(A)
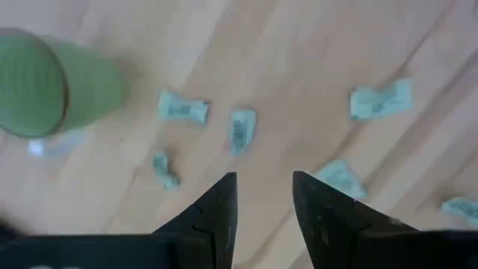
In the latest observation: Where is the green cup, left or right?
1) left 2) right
1)
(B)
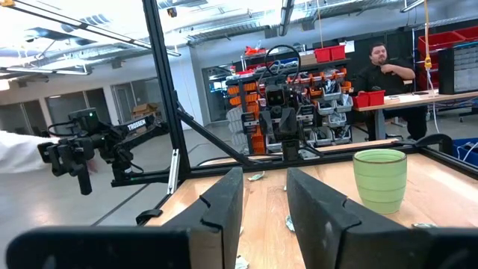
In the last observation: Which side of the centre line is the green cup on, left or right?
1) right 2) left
1)
